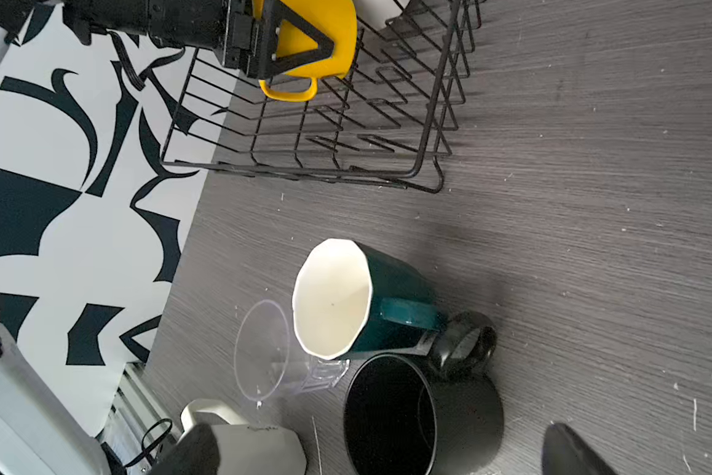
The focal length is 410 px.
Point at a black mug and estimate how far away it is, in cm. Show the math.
Location: (393, 419)
Edges: (345, 439), (492, 383)
Span in the image = √((492 − 345)² + (439 − 383)²) = 157 px
Real span ≈ 11.5 cm
Depth = focal length × real span / span in the image = 410 × 11.5 / 157 = 30.0 cm
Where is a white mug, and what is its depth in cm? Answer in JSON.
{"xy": [262, 455], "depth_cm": 38.1}
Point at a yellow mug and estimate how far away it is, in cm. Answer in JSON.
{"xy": [323, 7], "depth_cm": 39.6}
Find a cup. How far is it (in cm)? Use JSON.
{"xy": [385, 322], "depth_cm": 29.9}
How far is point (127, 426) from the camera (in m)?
0.664
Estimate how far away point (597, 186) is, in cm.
31.9
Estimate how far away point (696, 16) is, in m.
0.307
